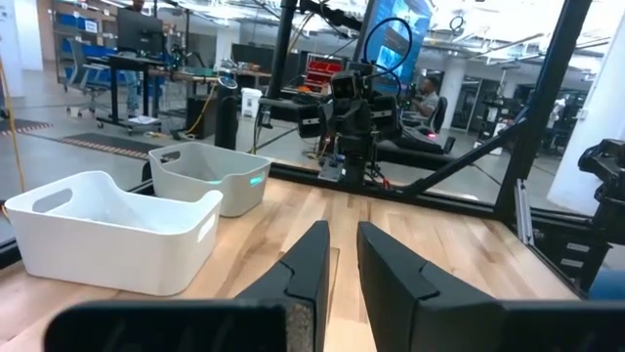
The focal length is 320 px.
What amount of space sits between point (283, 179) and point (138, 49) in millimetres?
4009

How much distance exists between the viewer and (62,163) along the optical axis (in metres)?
2.83

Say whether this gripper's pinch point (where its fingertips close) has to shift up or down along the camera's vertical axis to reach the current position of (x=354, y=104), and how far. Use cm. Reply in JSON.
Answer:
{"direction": "up", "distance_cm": 15.3}

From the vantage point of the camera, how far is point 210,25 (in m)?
4.62

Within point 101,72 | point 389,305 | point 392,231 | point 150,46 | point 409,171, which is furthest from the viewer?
point 101,72

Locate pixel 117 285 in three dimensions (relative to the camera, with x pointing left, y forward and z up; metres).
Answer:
(0.207, 0.329, -0.111)

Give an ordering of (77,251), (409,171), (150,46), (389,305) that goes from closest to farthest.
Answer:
(389,305)
(77,251)
(409,171)
(150,46)

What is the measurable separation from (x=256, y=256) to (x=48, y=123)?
15.676 feet

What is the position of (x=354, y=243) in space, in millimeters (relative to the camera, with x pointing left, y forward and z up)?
(-65, 518, -106)

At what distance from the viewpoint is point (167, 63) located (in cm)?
405.5

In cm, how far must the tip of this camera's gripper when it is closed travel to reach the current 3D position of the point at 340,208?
54.5

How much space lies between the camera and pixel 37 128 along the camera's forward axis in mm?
3636

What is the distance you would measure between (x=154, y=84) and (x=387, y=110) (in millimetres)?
4400

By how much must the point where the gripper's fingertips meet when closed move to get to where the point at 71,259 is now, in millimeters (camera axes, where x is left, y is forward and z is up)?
(258, 208, -63)

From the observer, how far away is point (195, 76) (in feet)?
14.10

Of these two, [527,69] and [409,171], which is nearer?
[409,171]

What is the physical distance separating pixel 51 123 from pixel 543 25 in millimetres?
6102

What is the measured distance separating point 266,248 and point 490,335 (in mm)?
442

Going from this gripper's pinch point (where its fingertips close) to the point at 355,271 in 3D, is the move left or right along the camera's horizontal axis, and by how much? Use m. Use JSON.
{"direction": "right", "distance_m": 0.047}

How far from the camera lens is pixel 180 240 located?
0.31 metres

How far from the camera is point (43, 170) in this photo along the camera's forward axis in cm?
263.4

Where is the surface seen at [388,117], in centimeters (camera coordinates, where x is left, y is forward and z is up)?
(-13.2, 57.2, 11.0)

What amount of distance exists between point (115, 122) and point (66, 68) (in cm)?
157.3

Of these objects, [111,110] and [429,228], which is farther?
[111,110]

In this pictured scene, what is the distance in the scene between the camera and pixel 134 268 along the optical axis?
0.32 meters

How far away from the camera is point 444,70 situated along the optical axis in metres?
4.03

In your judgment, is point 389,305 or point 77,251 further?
point 77,251
